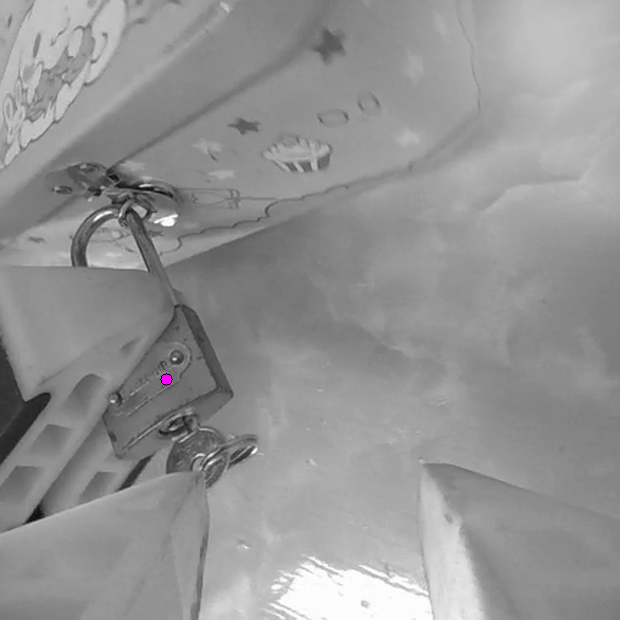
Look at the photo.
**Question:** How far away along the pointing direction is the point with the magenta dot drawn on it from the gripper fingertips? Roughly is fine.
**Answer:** 4 centimeters

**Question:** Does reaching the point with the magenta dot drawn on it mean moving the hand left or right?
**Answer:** left

